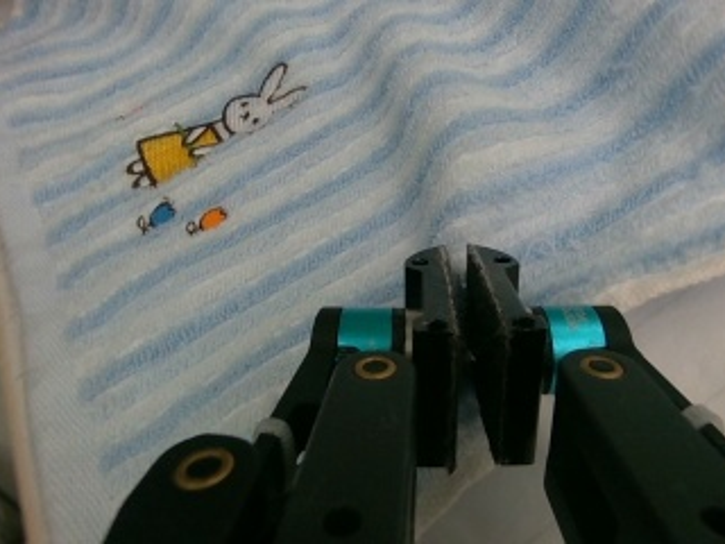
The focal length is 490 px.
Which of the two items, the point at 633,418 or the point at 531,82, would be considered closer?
the point at 633,418

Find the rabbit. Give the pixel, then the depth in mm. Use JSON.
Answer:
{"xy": [220, 130], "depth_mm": 213}

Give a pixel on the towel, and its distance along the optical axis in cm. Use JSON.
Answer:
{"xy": [492, 112], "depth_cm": 18.4}

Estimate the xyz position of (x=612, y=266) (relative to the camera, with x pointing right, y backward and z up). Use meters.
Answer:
(0.070, -0.131, 0.002)

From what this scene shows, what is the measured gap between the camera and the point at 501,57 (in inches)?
7.88

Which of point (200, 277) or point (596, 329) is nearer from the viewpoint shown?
point (596, 329)

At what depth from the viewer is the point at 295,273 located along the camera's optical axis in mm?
169

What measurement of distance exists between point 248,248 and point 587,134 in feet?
0.425

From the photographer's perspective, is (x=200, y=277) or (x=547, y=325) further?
(x=200, y=277)

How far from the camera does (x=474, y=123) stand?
180mm

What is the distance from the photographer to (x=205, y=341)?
0.171 m

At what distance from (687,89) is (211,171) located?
0.594 feet

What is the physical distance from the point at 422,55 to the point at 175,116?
0.109 metres

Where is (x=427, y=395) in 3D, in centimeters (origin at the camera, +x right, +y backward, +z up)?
(1.1, -8.2, -2.1)

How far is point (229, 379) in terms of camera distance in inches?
6.09

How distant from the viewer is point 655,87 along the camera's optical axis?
17.1 centimetres

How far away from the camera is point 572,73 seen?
187 mm

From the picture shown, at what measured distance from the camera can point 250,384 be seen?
5.91 inches

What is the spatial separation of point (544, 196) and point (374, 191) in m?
0.059
